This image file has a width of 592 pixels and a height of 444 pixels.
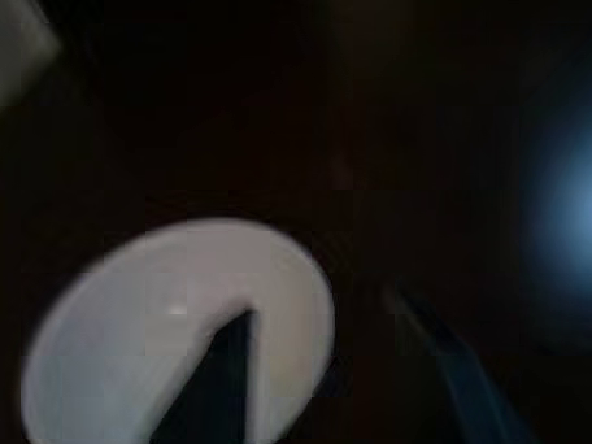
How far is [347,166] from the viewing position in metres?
0.373

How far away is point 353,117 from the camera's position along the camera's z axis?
41.8 cm

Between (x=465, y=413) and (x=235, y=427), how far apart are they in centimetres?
3.2

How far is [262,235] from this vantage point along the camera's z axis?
286 mm

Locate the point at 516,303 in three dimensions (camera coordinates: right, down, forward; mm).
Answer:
(106, 39, 260)

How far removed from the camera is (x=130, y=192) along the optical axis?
42.4cm

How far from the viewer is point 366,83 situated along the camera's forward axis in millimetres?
453

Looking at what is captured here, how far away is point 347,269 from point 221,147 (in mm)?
190

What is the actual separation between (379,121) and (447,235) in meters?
0.135

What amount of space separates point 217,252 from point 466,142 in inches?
7.27

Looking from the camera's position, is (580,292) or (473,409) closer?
(473,409)

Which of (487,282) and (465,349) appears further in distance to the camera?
(487,282)

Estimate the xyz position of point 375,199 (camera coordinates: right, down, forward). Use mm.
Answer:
(50, -14, 339)

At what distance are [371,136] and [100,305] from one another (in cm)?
22.2

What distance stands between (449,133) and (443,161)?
32mm

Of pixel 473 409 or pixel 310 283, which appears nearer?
pixel 473 409

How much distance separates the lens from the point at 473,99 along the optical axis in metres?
0.396

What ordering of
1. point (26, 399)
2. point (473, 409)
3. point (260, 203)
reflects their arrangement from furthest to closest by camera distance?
point (260, 203)
point (26, 399)
point (473, 409)

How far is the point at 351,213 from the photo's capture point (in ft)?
1.095

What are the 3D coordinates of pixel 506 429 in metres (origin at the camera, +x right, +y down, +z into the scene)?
(0.028, 0.028, 0.071)

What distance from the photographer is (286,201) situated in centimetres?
36.0

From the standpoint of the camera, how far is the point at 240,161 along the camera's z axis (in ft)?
1.358

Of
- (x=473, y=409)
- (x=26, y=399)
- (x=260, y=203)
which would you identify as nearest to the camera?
(x=473, y=409)
